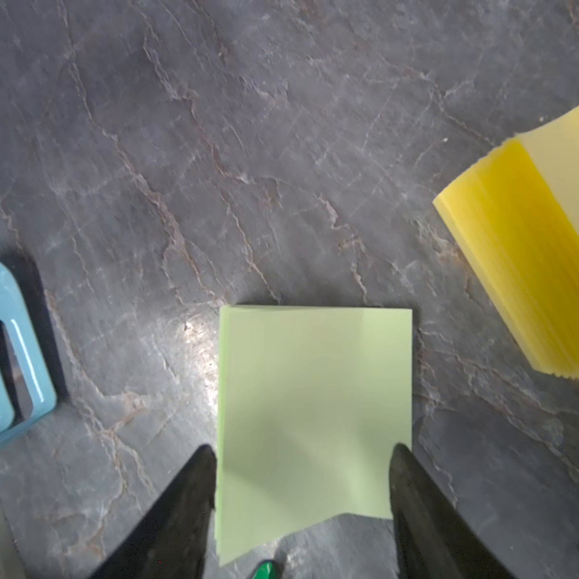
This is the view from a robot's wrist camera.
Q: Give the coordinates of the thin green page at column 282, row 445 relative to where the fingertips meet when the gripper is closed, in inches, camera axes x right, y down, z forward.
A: (-0.3, 0.2, 0.9)
